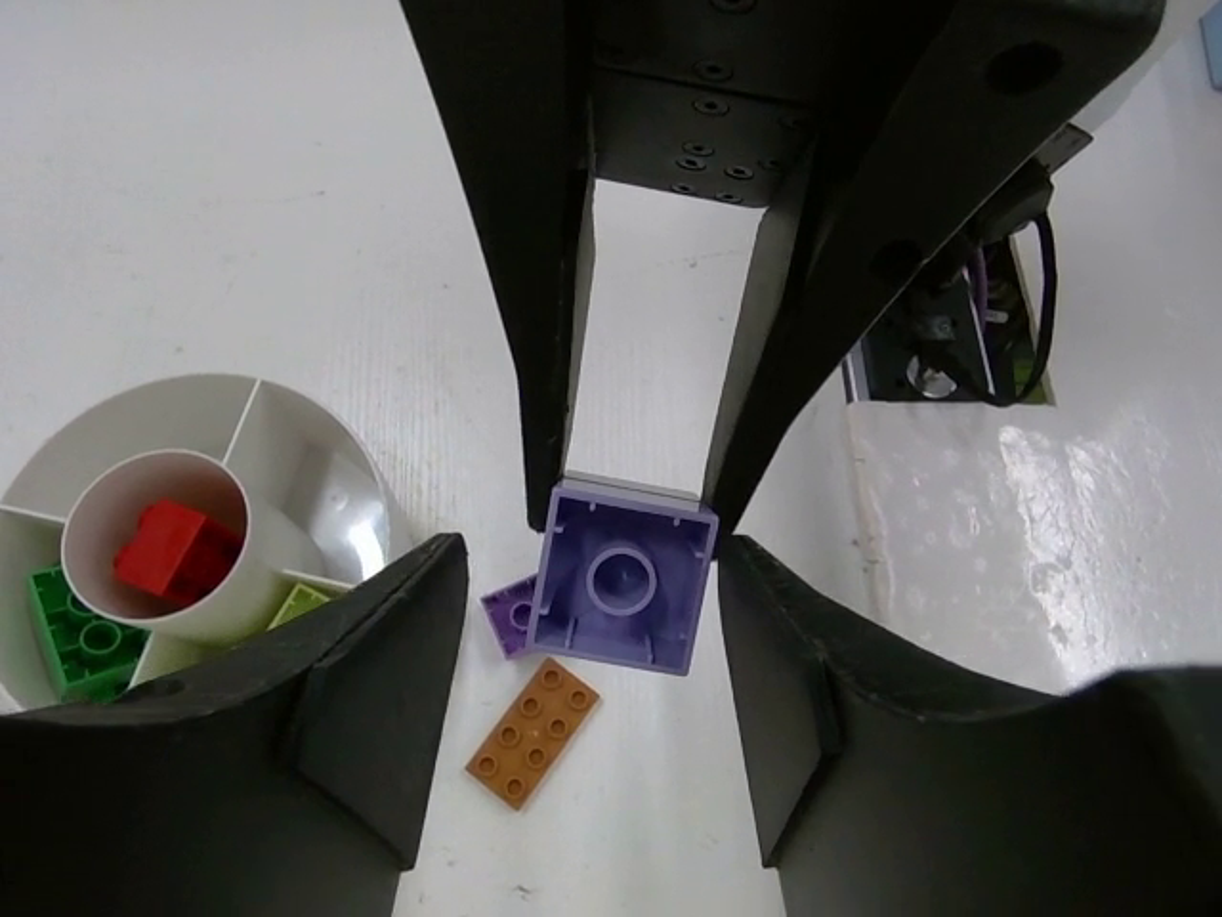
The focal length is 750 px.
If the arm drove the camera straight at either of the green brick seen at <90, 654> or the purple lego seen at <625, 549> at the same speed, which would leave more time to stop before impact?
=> the green brick
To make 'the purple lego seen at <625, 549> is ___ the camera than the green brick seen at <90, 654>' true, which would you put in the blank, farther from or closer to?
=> closer to
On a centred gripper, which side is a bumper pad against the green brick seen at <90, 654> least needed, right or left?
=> right
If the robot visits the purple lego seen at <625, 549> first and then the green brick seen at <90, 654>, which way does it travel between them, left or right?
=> left
